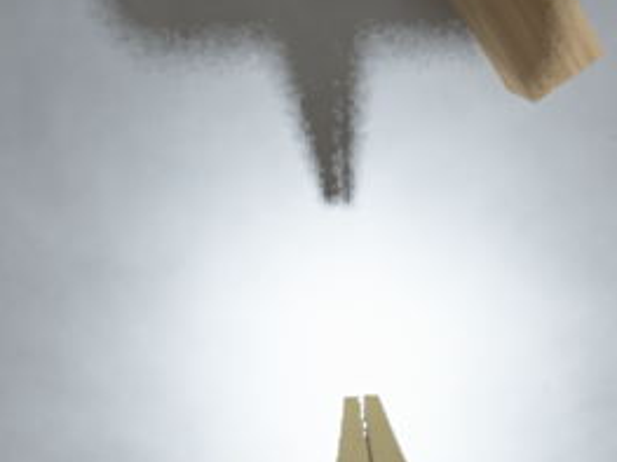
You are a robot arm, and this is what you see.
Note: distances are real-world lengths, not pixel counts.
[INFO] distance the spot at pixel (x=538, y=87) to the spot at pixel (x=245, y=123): 9 cm.
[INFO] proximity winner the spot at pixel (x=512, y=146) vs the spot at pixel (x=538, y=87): The spot at pixel (x=538, y=87).
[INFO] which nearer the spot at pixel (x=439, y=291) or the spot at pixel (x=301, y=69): The spot at pixel (x=301, y=69).
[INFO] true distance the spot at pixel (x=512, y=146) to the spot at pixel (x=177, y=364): 15 cm.
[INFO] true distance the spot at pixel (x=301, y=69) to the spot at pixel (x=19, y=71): 10 cm.
